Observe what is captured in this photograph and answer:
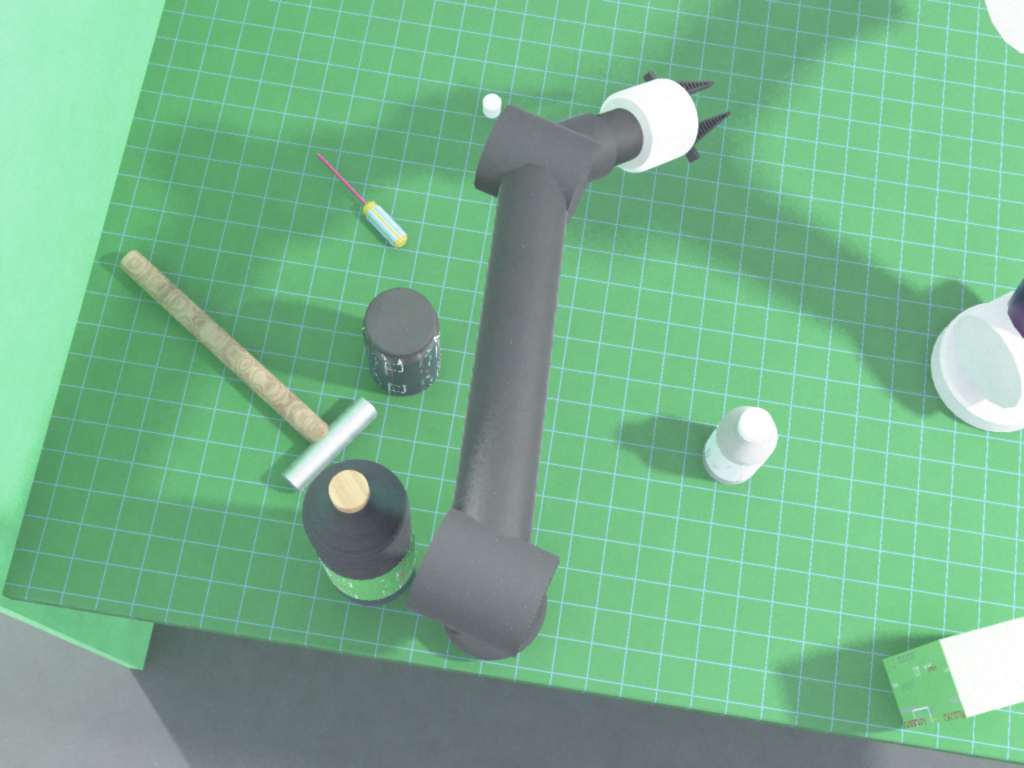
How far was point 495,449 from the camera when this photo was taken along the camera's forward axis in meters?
0.983

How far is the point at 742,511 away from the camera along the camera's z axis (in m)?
1.346

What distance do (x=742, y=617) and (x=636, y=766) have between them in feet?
2.086

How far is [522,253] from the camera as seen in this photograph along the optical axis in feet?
3.543

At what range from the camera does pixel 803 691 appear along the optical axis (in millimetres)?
1294

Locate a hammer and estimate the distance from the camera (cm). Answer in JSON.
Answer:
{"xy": [257, 377], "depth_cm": 134.1}

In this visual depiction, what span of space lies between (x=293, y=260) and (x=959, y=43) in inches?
31.16

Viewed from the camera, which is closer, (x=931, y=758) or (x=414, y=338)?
(x=414, y=338)

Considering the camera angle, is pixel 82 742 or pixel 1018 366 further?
pixel 82 742

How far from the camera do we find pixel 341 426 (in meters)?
1.329

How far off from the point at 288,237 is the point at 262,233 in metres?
0.028

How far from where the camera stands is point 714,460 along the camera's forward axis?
131.6 centimetres

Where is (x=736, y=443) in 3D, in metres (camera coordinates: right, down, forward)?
(0.212, 0.056, 1.261)

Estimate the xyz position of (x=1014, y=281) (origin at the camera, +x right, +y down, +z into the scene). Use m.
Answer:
(0.539, -0.110, 1.435)

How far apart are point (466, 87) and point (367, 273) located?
0.246m

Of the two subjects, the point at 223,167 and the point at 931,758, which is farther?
the point at 931,758

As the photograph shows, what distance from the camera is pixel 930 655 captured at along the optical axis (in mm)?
1181

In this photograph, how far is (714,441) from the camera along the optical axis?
1298 mm

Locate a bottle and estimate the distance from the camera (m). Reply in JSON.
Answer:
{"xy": [739, 445], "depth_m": 1.260}
